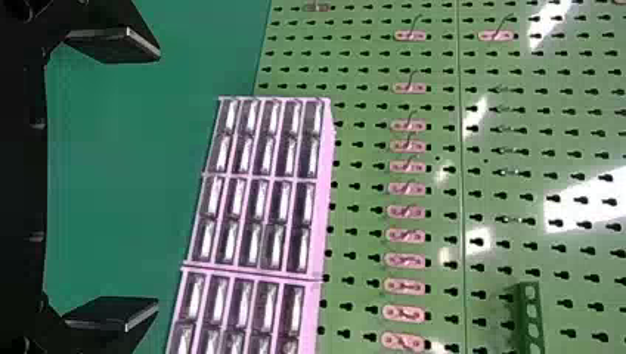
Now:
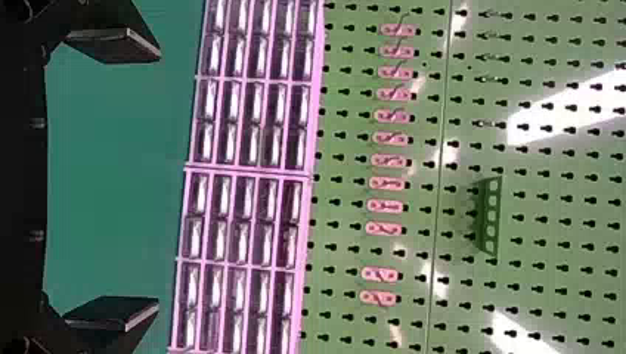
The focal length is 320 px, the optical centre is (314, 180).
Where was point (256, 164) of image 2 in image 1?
[256, 265]
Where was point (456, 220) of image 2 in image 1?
[490, 333]
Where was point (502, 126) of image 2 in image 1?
[531, 221]
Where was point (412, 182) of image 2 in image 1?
[433, 285]
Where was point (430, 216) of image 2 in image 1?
[458, 327]
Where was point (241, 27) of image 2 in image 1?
[249, 127]
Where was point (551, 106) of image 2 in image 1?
[585, 200]
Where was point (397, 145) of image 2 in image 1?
[414, 242]
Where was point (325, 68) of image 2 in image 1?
[335, 163]
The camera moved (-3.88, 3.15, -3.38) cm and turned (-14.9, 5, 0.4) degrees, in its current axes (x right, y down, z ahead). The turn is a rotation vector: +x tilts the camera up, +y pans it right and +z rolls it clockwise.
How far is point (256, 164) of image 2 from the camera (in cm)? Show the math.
Same point in image 1: (256, 265)
Lens distortion: small
With the camera's turn undone = (256, 265) rotated by (14.9, -5, -0.4) degrees = (229, 181)
Disparity in x = 229 − 256 = -27 px
Pixels from centre = 229 − 314 = -85 px
Depth = (focal length × move right − pixels from centre × move ahead) / disparity = (320 × (-3.88) − (-85) × (-3.38)) / (-27) = (-1241.6 − 287.3) / (-27) = -1528.9 / (-27) = 56.6 cm
